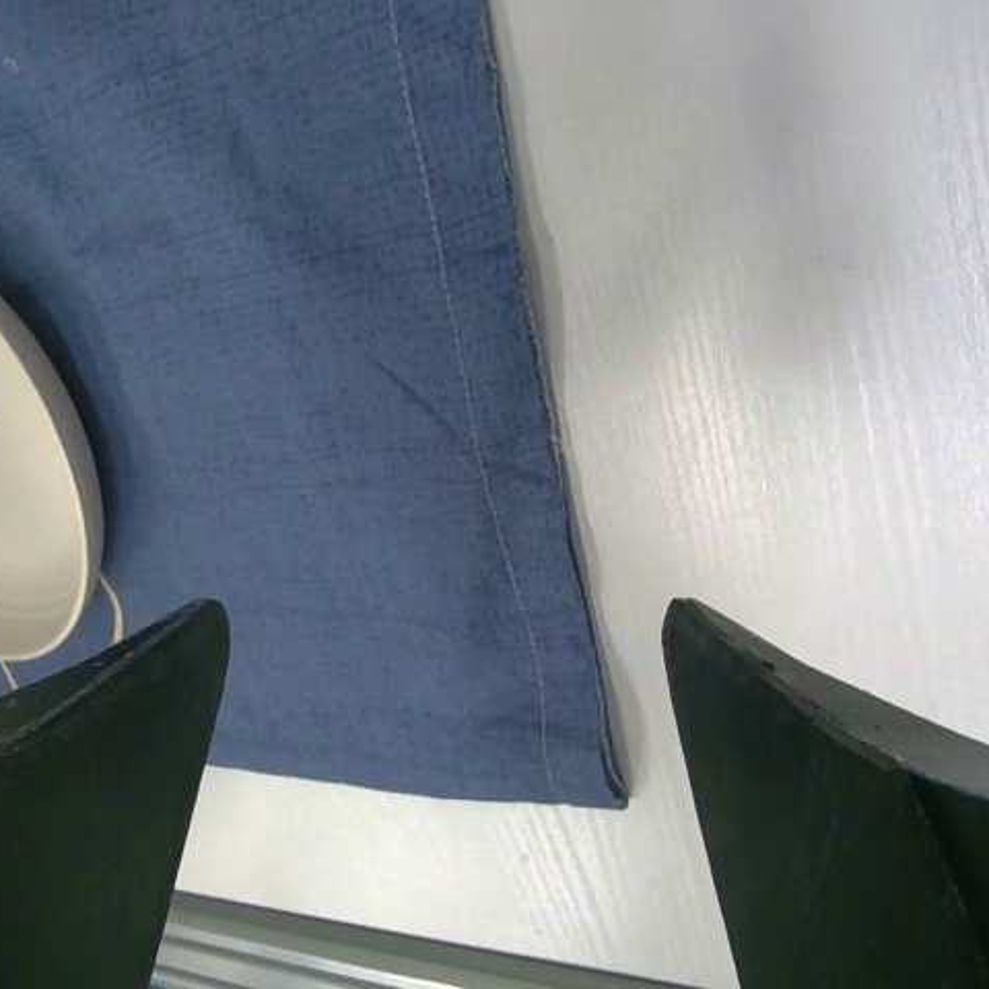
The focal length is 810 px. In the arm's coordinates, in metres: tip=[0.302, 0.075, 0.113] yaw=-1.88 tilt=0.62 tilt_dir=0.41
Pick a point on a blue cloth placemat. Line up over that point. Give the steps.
Blue cloth placemat: pixel (242, 211)
Spot straight below the gripper: (592, 446)
Error right in the picture ≈ -0.111 m
Error up in the picture ≈ 0.059 m
Picture right, in the arm's axes = (cos(yaw), sin(yaw)) = (cos(-1.88), sin(-1.88)) = (-0.304, -0.953)
Picture up, in the arm's axes = (-sin(yaw), cos(yaw)) = (0.953, -0.304)
Move = error right · picture right + error up · picture up = -0.111 · (-0.304, -0.953) + 0.059 · (0.953, -0.304) = (0.090, 0.088) m
New position = tip + move = (0.302, 0.075) + (0.090, 0.088) = (0.392, 0.163) m
Length of the move = √(0.090² + 0.088²) = 0.126 m
Lined up before the move (within 0.02 m)? 0.126 ≥ 0.02, so no
